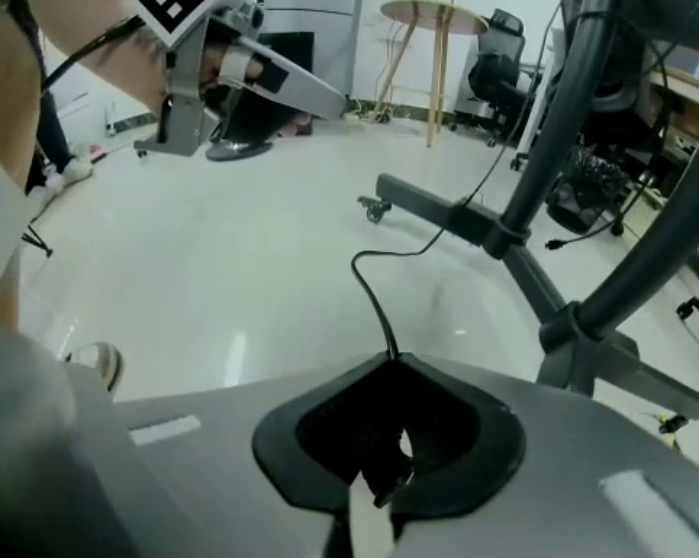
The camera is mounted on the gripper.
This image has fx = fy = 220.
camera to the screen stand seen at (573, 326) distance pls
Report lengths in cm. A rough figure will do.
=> 17 cm
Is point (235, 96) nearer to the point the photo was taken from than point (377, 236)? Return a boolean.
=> True
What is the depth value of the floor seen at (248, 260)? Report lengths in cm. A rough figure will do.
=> 43 cm
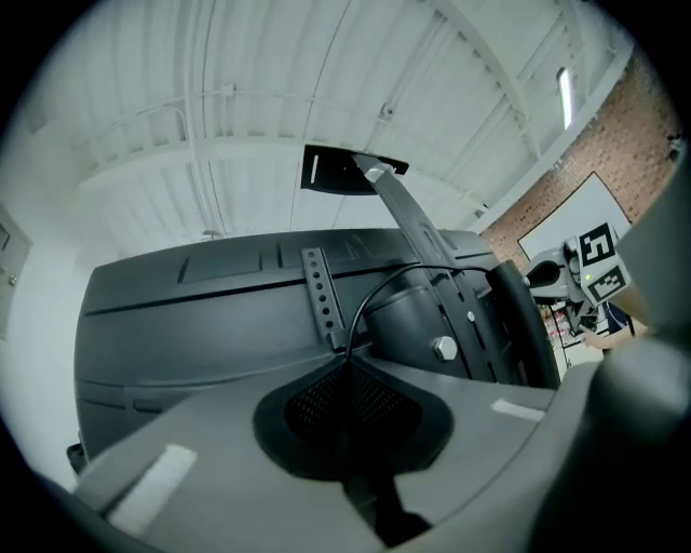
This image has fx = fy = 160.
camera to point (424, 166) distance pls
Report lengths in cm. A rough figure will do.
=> 162 cm
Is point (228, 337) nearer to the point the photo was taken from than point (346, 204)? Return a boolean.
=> True
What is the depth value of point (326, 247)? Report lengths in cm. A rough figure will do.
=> 28 cm
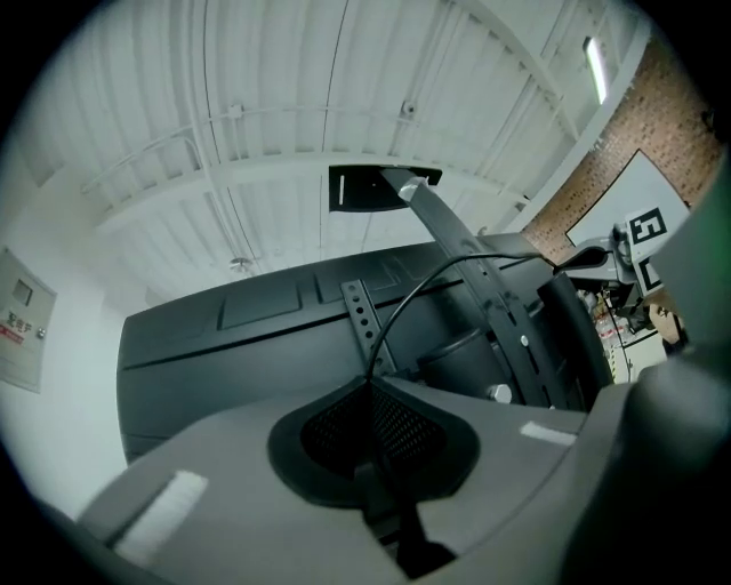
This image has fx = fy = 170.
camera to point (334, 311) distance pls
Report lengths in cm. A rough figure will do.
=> 23 cm
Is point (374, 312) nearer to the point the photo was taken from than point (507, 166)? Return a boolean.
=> True
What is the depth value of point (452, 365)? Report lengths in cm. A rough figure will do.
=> 9 cm
